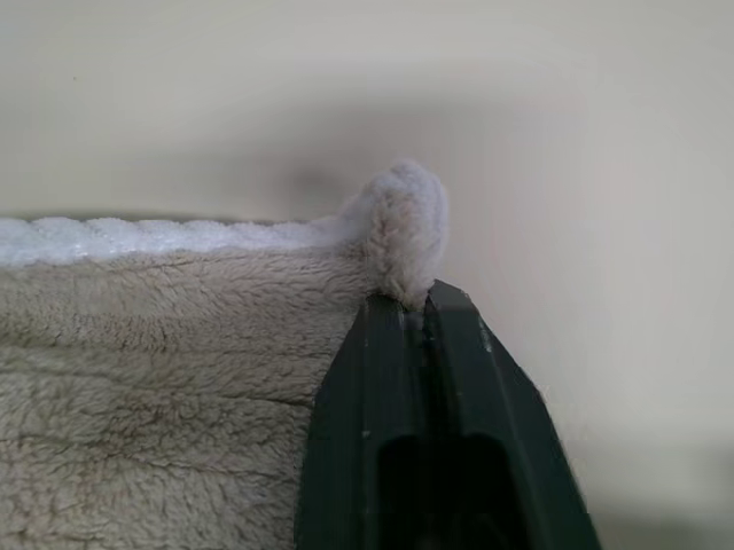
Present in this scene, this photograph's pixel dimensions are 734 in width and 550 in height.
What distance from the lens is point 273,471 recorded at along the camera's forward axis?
0.251 feet

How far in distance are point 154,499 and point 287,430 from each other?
0.024 meters

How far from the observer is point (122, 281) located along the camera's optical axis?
0.095m

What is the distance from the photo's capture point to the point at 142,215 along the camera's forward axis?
9.8cm

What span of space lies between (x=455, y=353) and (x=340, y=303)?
3.3 cm

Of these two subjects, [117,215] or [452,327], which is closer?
[452,327]

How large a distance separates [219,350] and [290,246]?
0.026 m

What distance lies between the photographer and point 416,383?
66 mm

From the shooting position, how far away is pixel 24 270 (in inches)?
3.77

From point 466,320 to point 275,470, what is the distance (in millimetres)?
41

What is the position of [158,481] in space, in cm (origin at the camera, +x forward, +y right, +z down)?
(7.7, -3.5, 3.5)

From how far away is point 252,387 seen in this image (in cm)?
8.4

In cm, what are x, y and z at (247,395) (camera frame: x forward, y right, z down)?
(8.4, -2.1, 2.2)

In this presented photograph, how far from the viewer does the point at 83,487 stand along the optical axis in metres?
0.076

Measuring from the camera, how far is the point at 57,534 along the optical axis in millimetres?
72

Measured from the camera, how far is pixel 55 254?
0.316 ft

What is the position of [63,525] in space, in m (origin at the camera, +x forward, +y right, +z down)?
(0.073, -0.048, 0.041)

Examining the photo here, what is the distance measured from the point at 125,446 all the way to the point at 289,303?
0.039 m

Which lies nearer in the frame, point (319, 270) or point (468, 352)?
point (468, 352)

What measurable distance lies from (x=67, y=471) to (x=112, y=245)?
0.045 metres
